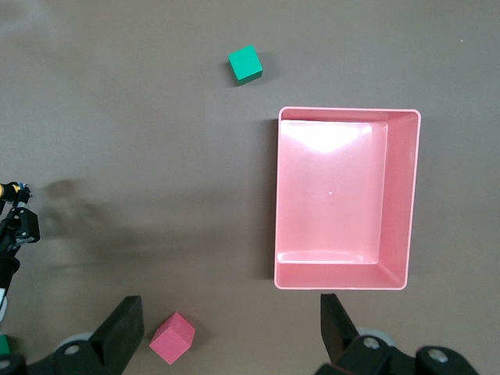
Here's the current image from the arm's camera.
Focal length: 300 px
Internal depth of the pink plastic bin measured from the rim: 9 cm
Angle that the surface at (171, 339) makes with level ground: 3 degrees
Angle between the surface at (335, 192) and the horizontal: 0 degrees
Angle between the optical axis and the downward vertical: 7 degrees
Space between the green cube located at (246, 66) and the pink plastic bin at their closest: 8 cm
